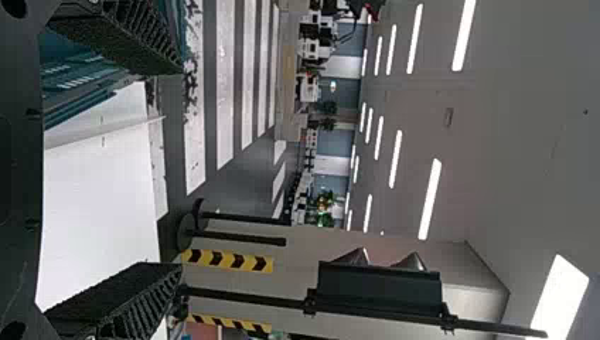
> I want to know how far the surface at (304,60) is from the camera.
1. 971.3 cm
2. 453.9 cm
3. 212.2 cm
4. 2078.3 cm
1. 971.3 cm
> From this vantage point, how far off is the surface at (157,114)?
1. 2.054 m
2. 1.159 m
1. 2.054 m
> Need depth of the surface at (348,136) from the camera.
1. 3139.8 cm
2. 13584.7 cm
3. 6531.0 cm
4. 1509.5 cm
4. 1509.5 cm
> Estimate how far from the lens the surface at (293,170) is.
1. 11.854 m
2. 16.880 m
1. 11.854 m
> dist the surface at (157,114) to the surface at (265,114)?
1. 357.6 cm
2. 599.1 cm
1. 357.6 cm
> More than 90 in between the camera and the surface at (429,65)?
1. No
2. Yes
2. Yes
